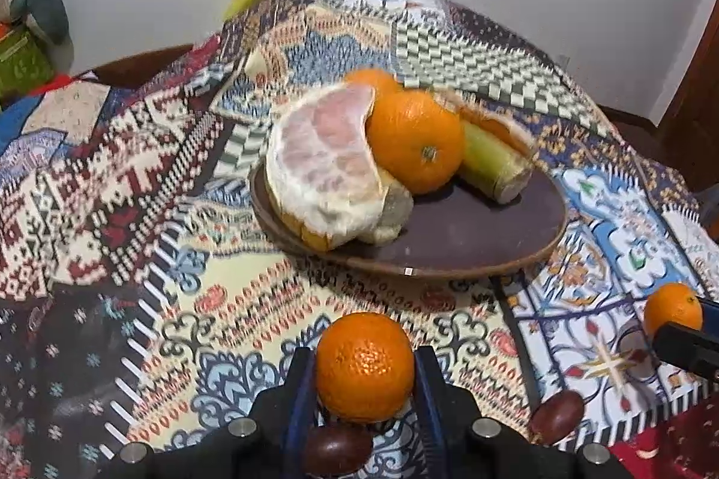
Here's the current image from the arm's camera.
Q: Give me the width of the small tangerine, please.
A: Around 3.1 cm.
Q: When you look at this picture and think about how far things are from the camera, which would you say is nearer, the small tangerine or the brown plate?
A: The small tangerine.
